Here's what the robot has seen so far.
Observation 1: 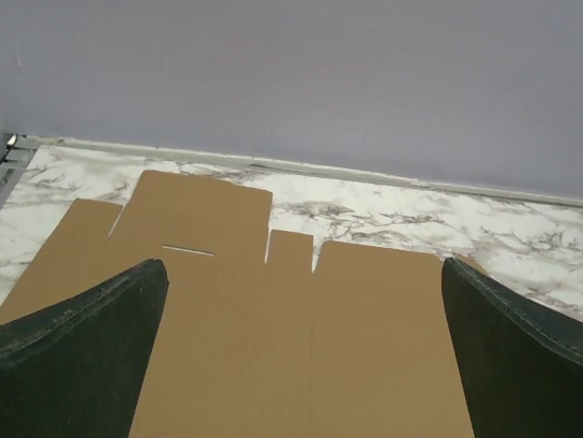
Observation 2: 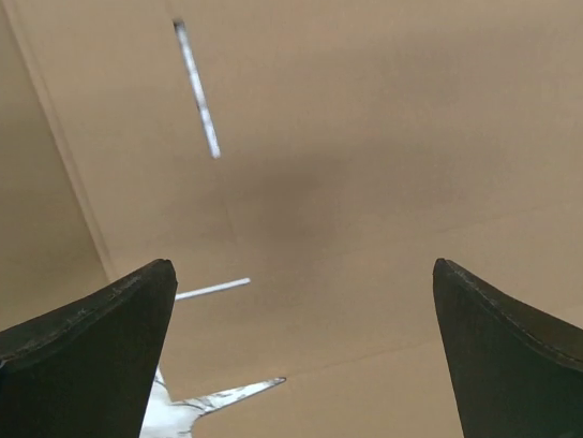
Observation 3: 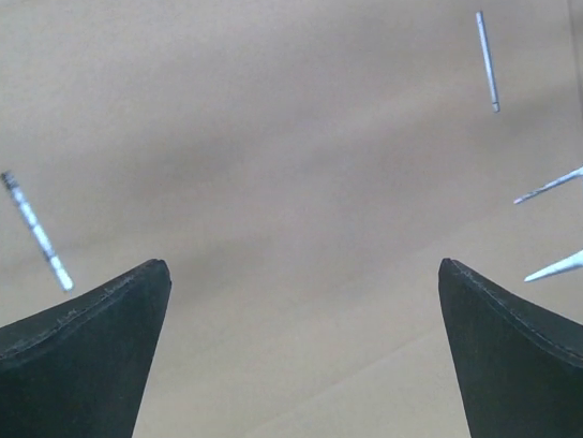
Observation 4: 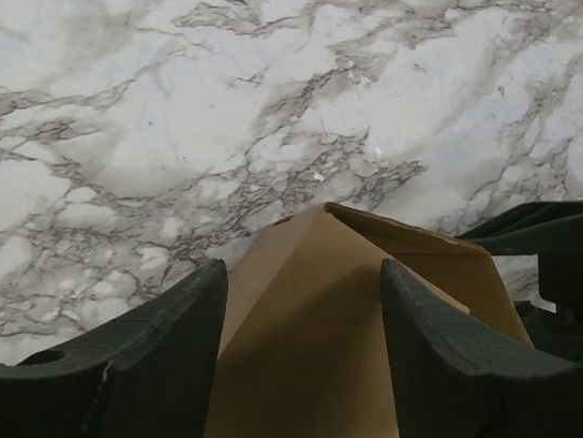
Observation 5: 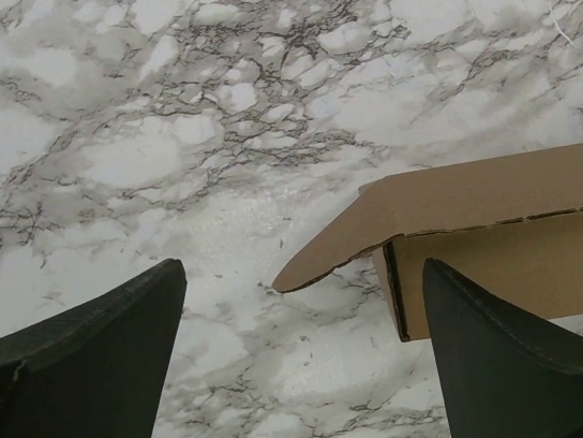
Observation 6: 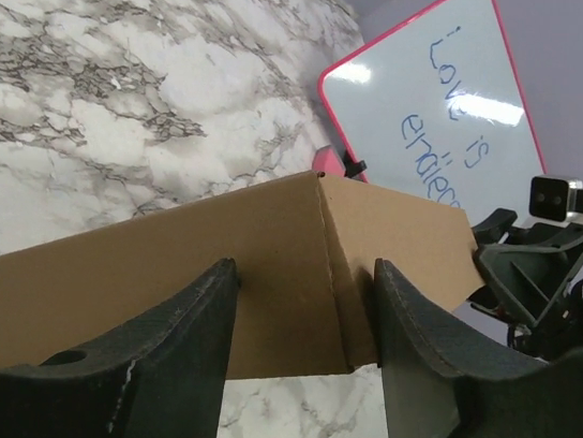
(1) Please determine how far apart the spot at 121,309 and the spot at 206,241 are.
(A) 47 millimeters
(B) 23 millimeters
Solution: A
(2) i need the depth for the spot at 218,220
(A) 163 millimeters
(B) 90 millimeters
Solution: A
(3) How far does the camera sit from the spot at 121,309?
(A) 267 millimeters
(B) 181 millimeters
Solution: B
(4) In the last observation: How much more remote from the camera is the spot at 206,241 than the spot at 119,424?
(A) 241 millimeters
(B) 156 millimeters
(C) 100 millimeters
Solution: C
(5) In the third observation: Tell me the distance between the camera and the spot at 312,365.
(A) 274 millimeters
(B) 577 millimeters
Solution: A
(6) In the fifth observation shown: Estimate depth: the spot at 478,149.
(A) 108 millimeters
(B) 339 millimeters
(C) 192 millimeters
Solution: B
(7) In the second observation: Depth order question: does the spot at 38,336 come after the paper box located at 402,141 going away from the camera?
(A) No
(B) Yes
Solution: A
